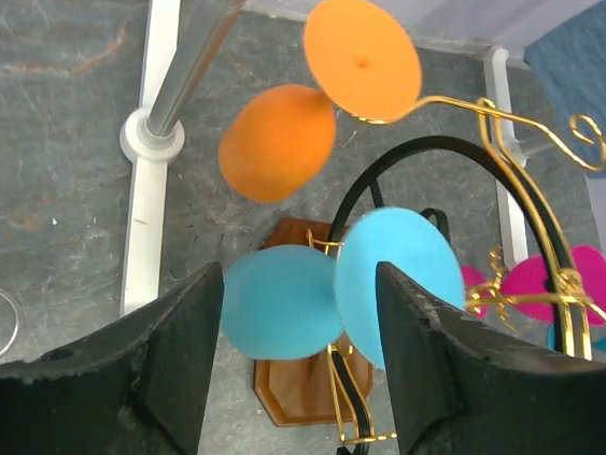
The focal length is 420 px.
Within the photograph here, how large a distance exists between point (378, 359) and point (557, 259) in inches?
4.86

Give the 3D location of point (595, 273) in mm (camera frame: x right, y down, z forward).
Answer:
(319, 50, 454)

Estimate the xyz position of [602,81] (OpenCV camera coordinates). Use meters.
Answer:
(0.303, -0.148, 0.416)

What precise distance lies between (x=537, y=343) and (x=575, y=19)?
0.435 meters

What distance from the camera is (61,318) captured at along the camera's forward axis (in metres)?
0.368

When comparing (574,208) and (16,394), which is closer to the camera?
(16,394)

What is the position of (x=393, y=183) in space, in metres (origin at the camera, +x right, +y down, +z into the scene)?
(0.119, -0.058, 0.552)

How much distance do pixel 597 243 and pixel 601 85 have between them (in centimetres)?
40.4

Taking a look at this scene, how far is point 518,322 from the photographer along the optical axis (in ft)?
1.977

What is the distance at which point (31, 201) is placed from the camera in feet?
1.226

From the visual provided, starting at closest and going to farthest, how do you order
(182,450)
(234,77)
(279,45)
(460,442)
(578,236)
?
1. (460,442)
2. (182,450)
3. (234,77)
4. (279,45)
5. (578,236)

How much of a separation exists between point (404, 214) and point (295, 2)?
416 millimetres

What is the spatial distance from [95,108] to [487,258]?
1.744ft

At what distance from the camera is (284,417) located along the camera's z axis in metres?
0.423

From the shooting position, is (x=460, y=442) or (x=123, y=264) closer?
(x=460, y=442)

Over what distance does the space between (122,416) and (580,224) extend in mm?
816

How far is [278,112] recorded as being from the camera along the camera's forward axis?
0.288 m

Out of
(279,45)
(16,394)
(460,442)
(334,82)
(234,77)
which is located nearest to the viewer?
(16,394)

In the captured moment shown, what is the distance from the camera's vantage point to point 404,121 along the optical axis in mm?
581

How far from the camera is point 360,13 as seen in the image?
0.762ft

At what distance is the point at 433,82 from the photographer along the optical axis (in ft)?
2.036

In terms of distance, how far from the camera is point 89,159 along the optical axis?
0.401m

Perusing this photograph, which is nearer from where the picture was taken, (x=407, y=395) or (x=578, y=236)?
(x=407, y=395)
